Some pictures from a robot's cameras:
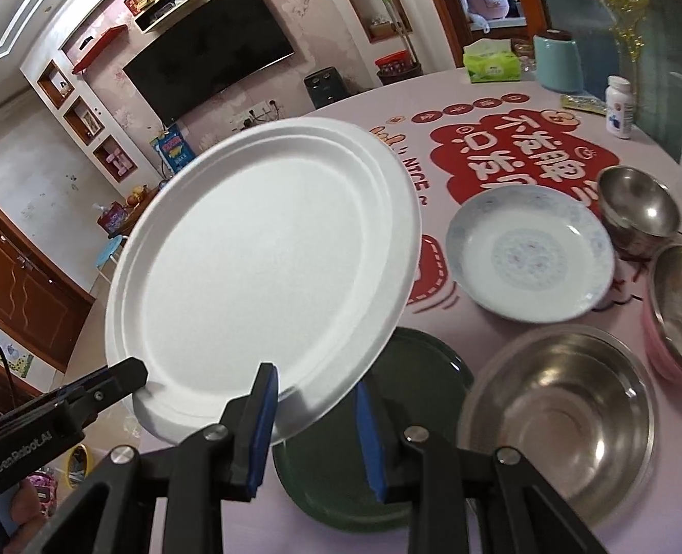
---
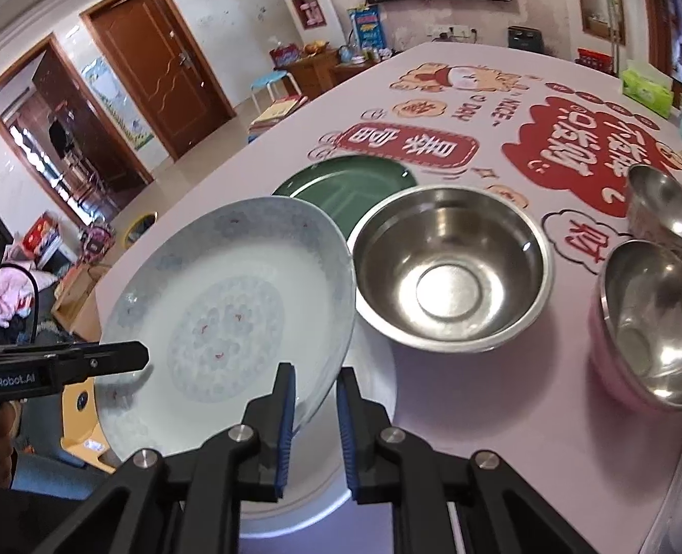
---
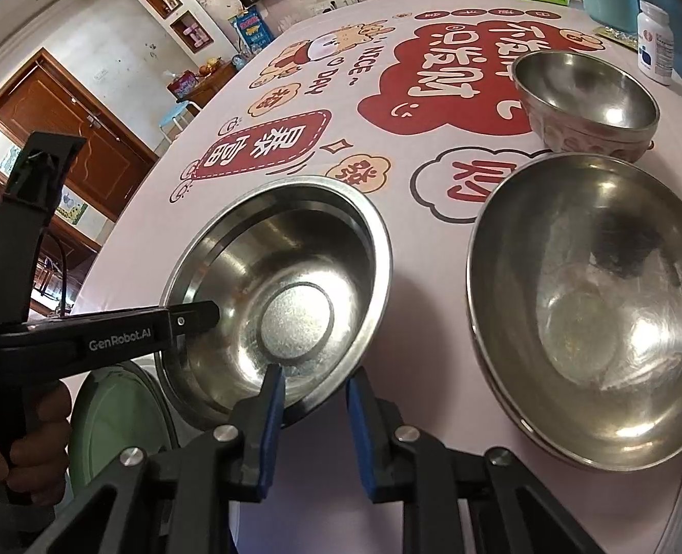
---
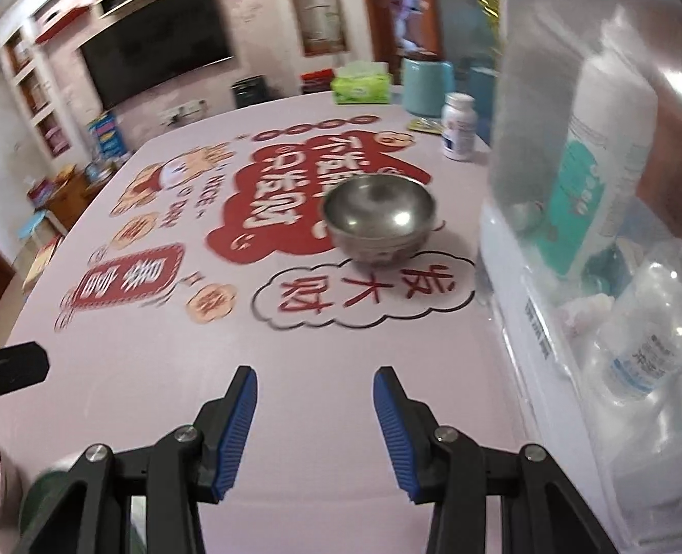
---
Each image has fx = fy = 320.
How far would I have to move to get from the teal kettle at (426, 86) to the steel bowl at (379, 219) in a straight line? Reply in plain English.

Around 408 millimetres.

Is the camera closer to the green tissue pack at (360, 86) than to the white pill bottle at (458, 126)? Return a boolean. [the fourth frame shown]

False

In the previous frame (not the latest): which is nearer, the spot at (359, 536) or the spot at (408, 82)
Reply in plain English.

The spot at (359, 536) is closer.

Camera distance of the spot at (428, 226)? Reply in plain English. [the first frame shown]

The depth is 352 millimetres.

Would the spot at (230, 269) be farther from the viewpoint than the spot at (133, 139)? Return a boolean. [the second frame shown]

False

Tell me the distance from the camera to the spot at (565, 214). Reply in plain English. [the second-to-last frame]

It's roughly 102 millimetres from the lens.

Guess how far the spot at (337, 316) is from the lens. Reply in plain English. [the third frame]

That's 180 millimetres.

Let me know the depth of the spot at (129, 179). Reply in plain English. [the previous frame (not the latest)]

Roughly 2829 millimetres from the viewpoint.

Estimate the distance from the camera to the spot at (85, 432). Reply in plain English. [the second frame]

Somewhere near 570 millimetres.

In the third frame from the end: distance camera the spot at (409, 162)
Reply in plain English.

Roughly 367 millimetres from the viewpoint.

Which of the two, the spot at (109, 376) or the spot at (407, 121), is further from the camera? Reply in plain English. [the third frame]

Looks like the spot at (407, 121).

